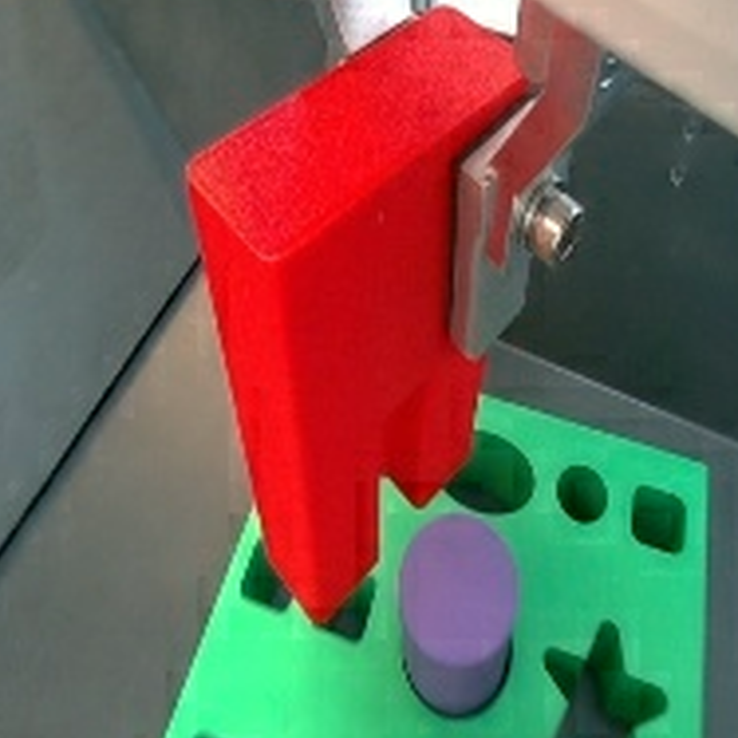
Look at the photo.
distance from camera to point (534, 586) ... 30 centimetres
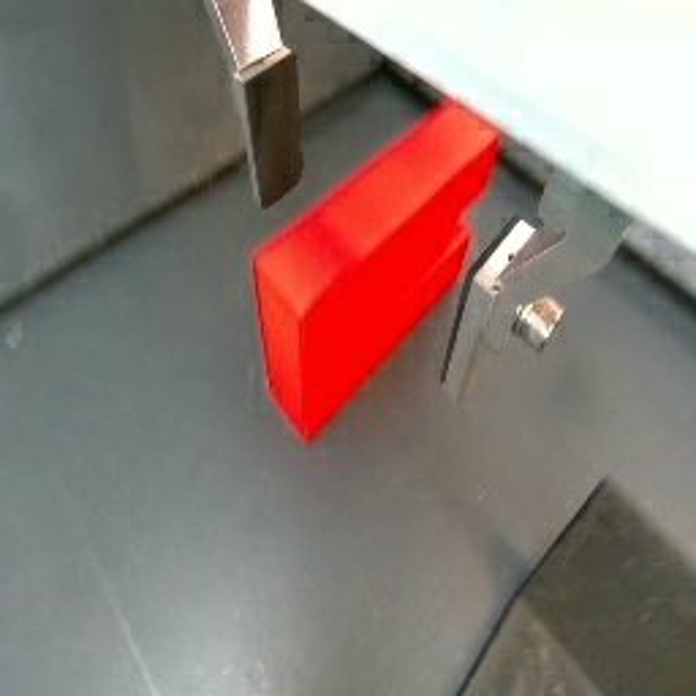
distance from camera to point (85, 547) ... 15 centimetres
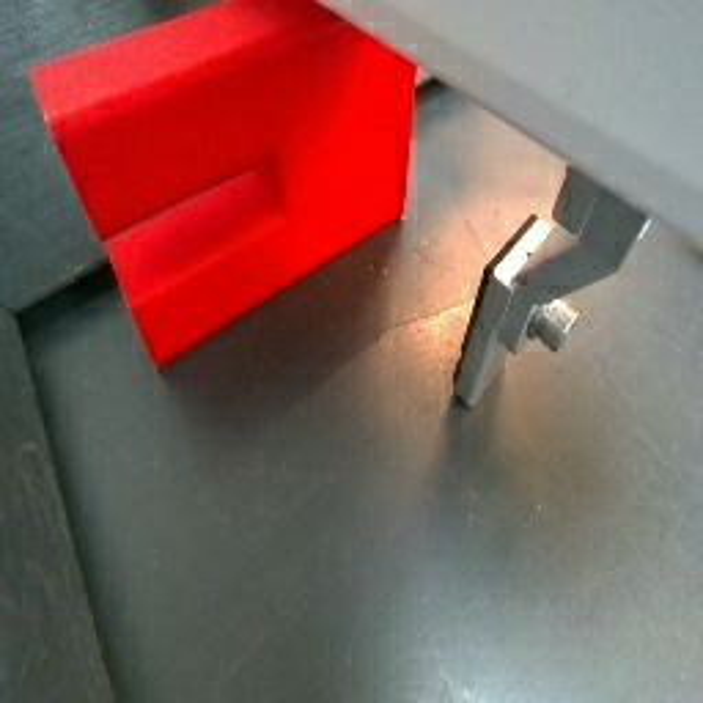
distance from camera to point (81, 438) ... 12 centimetres
